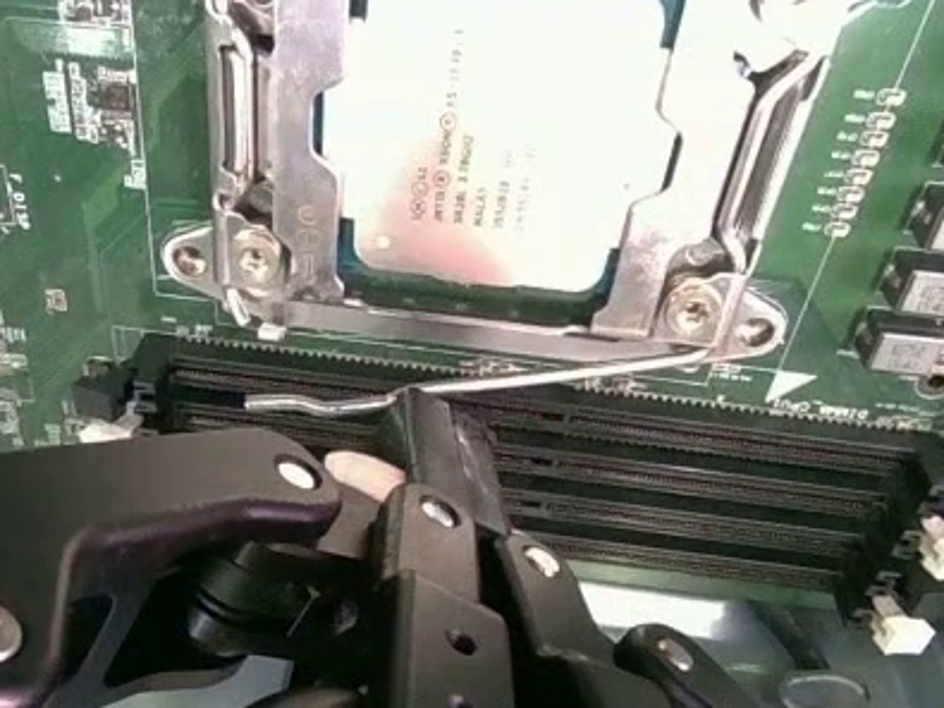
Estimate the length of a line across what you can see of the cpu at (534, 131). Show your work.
Physical size ≈ 4.9 cm
Edge pixels: (325, 112), (670, 144)
Size in pixels = √((670 − 325)² + (144 − 112)²) = 346 px
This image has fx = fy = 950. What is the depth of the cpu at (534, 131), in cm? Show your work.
Depth = focal length × physical size / size in pixels = 950 × 4.9 / 346 = 13.5 cm
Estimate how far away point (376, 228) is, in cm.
14.5
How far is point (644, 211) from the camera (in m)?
0.14
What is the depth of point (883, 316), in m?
0.15
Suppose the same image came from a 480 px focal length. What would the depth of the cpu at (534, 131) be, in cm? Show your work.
Depth = focal length × physical size / size in pixels = 480 × 4.9 / 346 = 6.8 cm
